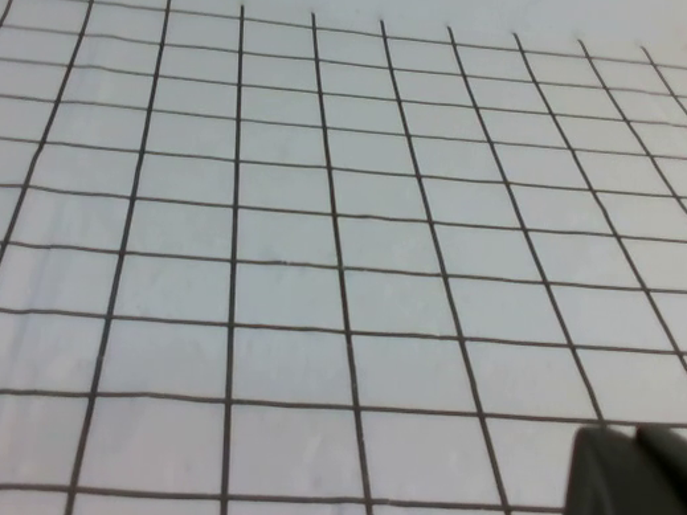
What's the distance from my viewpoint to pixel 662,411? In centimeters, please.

~31.7 cm

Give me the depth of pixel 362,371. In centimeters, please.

~30.3 cm

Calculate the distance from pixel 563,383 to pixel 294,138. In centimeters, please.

~17.6 cm

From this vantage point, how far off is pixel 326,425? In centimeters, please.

~28.2 cm

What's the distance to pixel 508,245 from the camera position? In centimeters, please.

~37.2 cm

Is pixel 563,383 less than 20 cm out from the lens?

nope

